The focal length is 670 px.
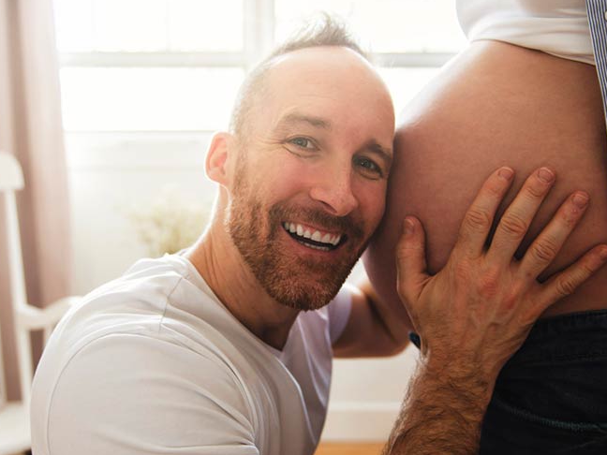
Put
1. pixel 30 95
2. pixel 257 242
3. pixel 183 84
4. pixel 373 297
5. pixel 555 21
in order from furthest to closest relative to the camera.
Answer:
pixel 183 84
pixel 30 95
pixel 373 297
pixel 257 242
pixel 555 21

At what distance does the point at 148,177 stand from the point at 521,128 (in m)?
1.81

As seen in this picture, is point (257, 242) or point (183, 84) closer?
point (257, 242)

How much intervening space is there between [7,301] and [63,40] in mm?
987

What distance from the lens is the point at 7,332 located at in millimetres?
2220

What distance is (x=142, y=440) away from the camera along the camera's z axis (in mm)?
745

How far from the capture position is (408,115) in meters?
0.97

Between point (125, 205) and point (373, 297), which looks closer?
point (373, 297)

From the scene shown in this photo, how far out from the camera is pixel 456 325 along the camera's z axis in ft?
2.79

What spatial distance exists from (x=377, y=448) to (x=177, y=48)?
1663mm

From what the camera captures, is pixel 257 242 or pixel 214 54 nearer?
pixel 257 242

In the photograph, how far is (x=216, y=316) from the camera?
3.04ft

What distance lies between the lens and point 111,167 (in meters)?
2.39

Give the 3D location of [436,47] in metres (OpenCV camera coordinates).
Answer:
(0.50, -0.68, 2.53)

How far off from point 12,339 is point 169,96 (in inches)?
40.7

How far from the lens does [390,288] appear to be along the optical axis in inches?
39.6

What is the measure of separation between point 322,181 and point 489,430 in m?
0.39

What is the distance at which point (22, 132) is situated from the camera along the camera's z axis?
7.28ft

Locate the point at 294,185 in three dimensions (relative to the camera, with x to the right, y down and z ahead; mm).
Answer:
(-12, -57, 924)

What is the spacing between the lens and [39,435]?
86 cm

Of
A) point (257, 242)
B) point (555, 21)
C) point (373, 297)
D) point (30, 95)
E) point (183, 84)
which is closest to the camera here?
point (555, 21)

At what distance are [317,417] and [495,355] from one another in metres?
0.41

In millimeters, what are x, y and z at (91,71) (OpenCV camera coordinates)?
(-800, -588, 2545)
